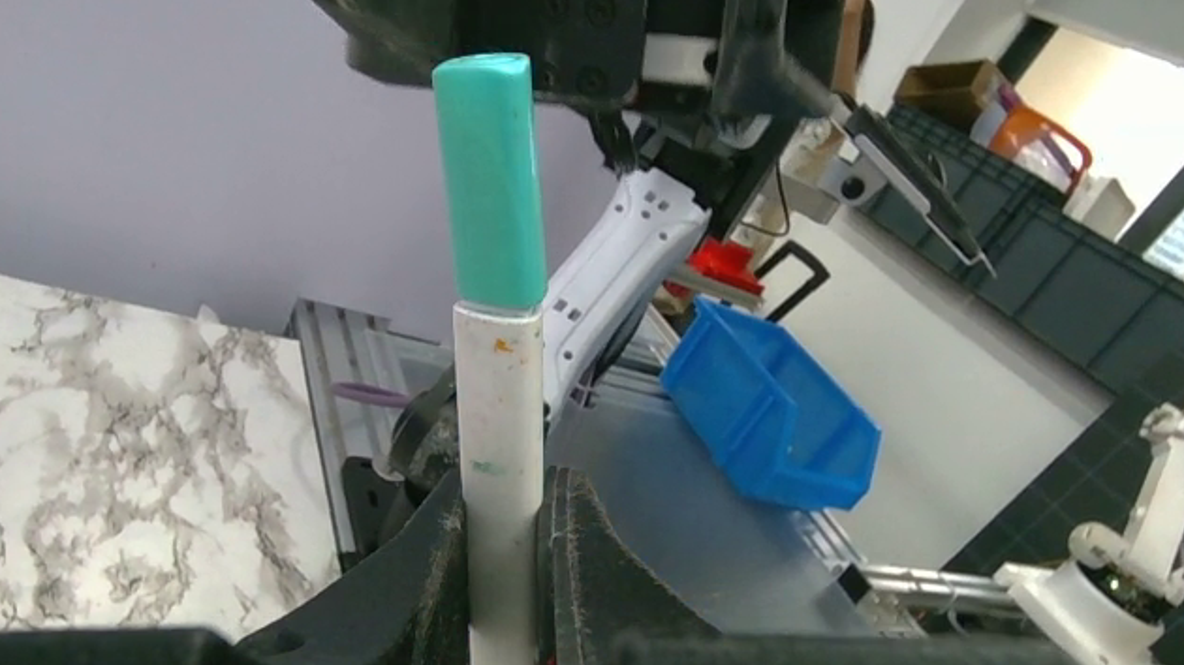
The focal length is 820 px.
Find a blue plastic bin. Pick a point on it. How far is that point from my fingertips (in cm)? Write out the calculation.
Where the fingertips would meet: pixel (510, 487), depth ≈ 14.9 cm
Blue plastic bin: pixel (771, 406), depth ≈ 81.4 cm
Forward = object depth − fingertip depth = 81.4 − 14.9 = 66.5 cm
Right of the fingertips ≈ 22.8 cm
Down from the fingertips ≈ 0.3 cm
Distance = √(forward² + right² + down²) = √(66.5² + 22.8² + 0.3²) = 70.3 cm
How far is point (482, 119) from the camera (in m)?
0.097
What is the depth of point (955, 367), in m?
2.259
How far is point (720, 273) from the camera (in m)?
1.430
